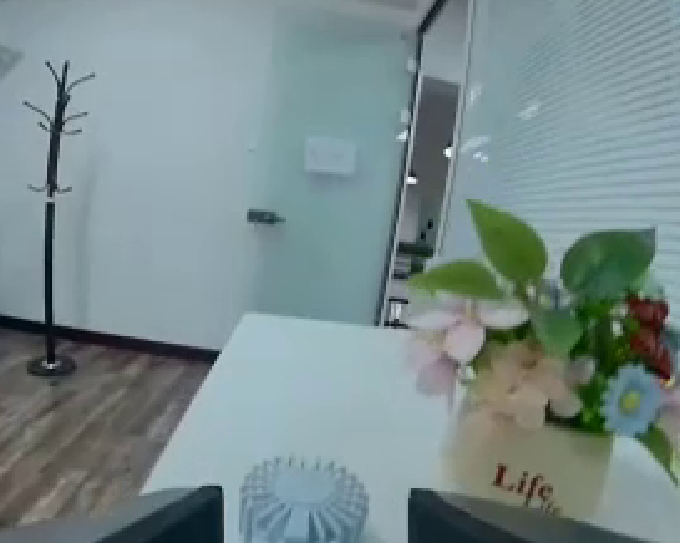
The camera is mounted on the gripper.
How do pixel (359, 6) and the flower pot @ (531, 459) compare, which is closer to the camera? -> The flower pot @ (531, 459) is closer.
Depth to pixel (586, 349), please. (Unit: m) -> The depth is 0.199 m.
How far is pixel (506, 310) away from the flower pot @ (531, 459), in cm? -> Looks like 10.5 cm.
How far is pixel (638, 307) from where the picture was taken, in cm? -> Around 17.9 cm.
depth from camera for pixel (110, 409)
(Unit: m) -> Looks like 1.529 m.
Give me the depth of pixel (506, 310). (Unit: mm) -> It's roughly 189 mm from the lens.
